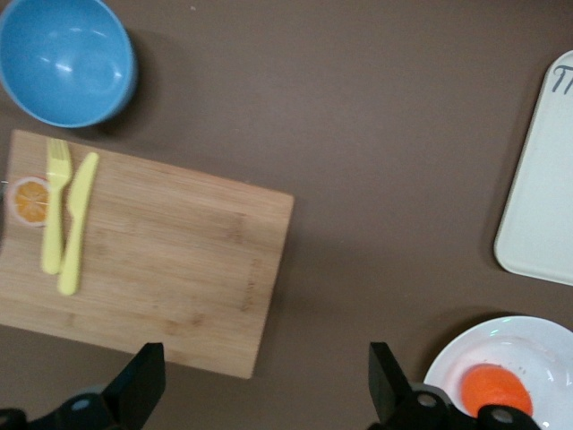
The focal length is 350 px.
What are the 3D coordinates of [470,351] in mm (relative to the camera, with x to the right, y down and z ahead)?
(230, 169, 438)

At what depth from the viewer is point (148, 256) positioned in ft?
1.351

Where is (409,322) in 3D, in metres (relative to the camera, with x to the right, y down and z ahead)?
(0.153, 0.132, 0.439)

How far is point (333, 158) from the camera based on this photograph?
1.350 feet

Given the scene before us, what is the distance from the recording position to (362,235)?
1.390 feet

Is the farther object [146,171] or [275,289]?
[275,289]

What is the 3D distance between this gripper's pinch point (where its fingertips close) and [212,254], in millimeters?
262

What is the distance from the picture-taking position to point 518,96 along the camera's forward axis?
404mm

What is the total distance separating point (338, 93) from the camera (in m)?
0.402

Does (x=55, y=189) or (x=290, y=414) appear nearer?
(x=55, y=189)

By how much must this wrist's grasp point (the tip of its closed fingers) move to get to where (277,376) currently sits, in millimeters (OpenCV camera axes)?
(-4, 141, 281)

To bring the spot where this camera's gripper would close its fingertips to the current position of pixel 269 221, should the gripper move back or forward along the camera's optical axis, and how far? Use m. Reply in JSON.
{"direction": "forward", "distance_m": 0.244}

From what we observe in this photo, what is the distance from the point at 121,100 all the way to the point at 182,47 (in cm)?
9.9

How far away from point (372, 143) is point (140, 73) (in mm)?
282

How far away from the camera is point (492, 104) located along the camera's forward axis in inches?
15.95

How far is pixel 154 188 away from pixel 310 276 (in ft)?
0.698

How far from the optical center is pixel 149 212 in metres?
0.405

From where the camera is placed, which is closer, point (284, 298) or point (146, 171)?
point (146, 171)

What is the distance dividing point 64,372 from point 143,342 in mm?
118

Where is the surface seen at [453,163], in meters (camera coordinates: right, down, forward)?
(0.197, -0.066, 0.414)

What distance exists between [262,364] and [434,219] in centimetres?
28.2

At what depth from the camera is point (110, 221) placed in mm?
406

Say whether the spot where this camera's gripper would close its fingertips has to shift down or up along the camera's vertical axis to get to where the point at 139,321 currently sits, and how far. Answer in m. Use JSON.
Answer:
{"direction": "down", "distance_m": 0.063}

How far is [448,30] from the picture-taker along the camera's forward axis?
394 millimetres

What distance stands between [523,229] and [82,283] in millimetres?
539
